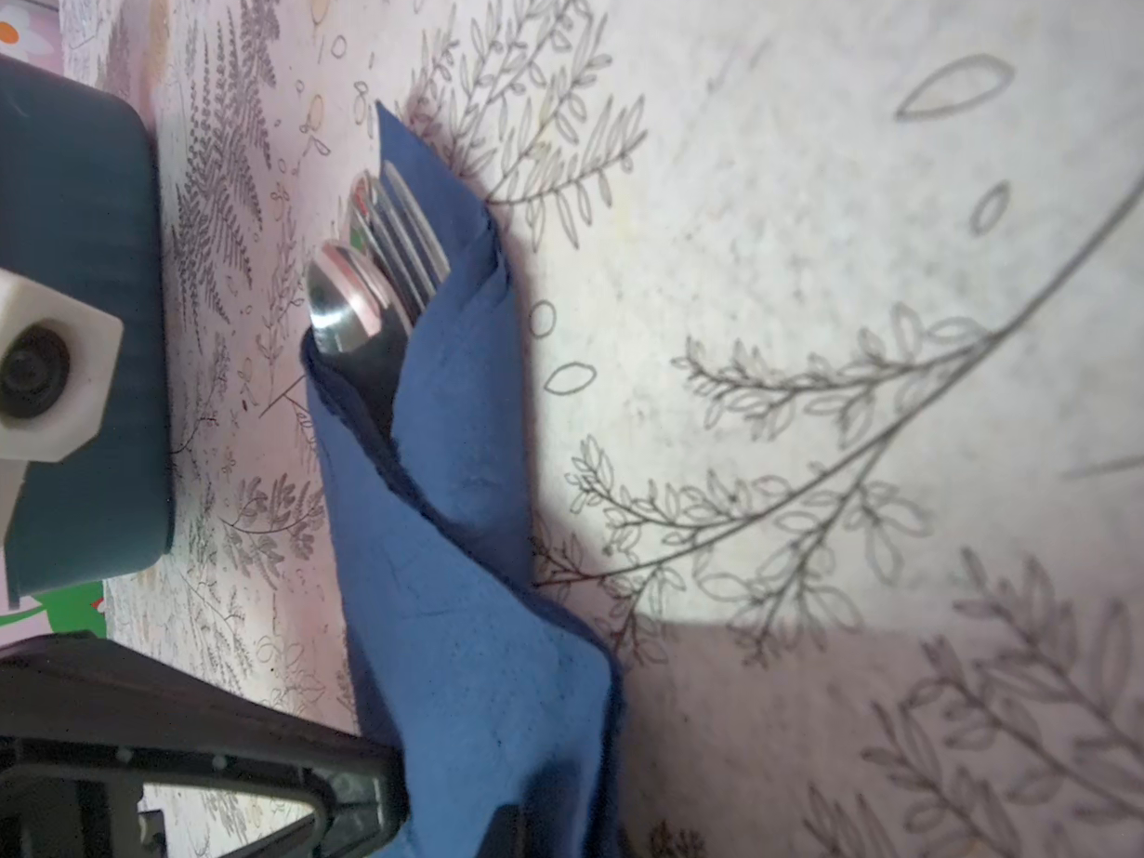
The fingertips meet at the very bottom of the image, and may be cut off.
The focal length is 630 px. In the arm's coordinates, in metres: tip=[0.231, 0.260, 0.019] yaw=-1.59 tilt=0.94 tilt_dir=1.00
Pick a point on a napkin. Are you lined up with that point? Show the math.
Napkin: pixel (487, 679)
Spot straight below the gripper: (547, 843)
Gap right in the picture ≈ -0.015 m
Gap up in the picture ≈ 0.021 m
Picture right, in the arm's axes = (cos(yaw), sin(yaw)) = (cos(-1.59), sin(-1.59)) = (-0.019, -1.000)
Picture up, in the arm's axes = (-sin(yaw), cos(yaw)) = (1.000, -0.019)
Move = gap right * picture right + gap up * picture up = -0.015 * (-0.019, -1.000) + 0.021 * (1.000, -0.019) = (0.021, 0.015) m
Goal = tip + move = (0.231, 0.260) + (0.021, 0.015) = (0.252, 0.275) m
Distance to move = sqrt(0.021^2 + 0.015^2) = 0.026 m
Lined up (within 0.02 m)? 0.026 >= 0.02, so no
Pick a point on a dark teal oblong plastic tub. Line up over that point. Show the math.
Dark teal oblong plastic tub: pixel (59, 140)
Spot straight below the gripper: (547, 843)
Gap right in the picture ≈ -0.277 m
Gap up in the picture ≈ 0.188 m
Picture right, in the arm's axes = (cos(yaw), sin(yaw)) = (cos(-1.59), sin(-1.59)) = (-0.019, -1.000)
Picture up, in the arm's axes = (-sin(yaw), cos(yaw)) = (1.000, -0.019)
Move = gap right * picture right + gap up * picture up = -0.277 * (-0.019, -1.000) + 0.188 * (1.000, -0.019) = (0.193, 0.273) m
Goal = tip + move = (0.231, 0.260) + (0.193, 0.273) = (0.424, 0.533) m
Distance to move = sqrt(0.193^2 + 0.273^2) = 0.334 m
Lined up before the move (within 0.02 m)? 0.334 >= 0.02, so no
